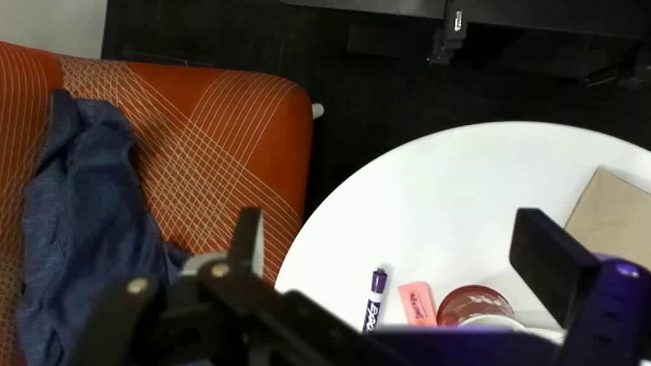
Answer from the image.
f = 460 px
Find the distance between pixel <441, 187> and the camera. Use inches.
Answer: 22.2 in
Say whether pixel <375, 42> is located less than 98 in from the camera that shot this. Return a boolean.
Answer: True
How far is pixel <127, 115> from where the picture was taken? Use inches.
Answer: 34.5 in
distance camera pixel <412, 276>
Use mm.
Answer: 584 mm
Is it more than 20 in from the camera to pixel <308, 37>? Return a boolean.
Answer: True
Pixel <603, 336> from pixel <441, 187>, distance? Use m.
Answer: 0.482 m
